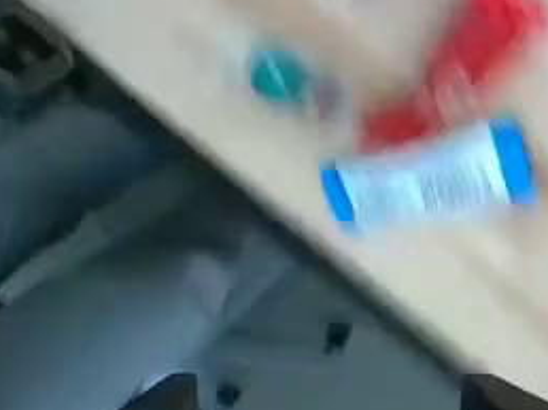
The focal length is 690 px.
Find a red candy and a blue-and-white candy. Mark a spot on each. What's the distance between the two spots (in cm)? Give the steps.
Red candy: at (459, 54), depth ≈ 28.6 cm
Blue-and-white candy: at (430, 179), depth ≈ 32.0 cm
Offset in the image plane ≈ 4.7 cm
Depth offset = 32.0 - 28.6 = 3.4 cm
Straight-line distance = √(offset in the image plane² + depth offset²) = √(4.7² + 3.4²) = 5.8 cm
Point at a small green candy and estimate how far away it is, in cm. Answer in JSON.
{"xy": [275, 73], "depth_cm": 32.2}
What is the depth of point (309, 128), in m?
0.336
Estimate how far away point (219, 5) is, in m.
0.317
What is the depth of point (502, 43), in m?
0.276
